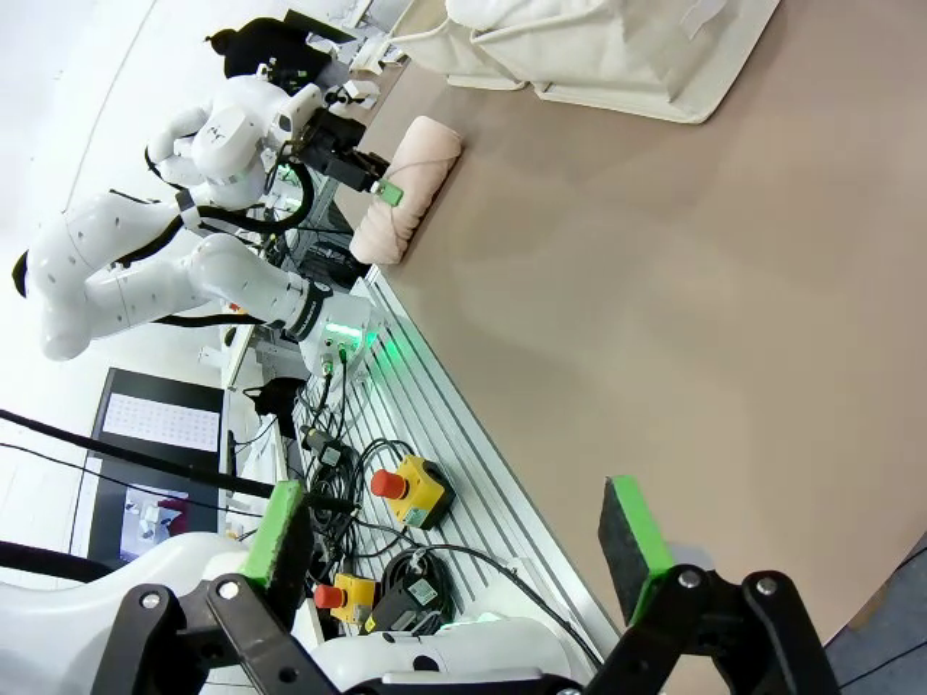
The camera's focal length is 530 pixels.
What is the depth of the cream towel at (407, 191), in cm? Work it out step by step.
Real span ≈ 21.5 cm
Edges: (369, 263), (443, 125)
Span in the image = √((443 - 369)² + (263 - 125)²) = 157 px
Depth = focal length · real span / span in the image = 530 · 21.5 / 157 = 72.6 cm
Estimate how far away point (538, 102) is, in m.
0.58
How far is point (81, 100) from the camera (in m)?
3.52
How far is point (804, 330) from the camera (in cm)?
26.9
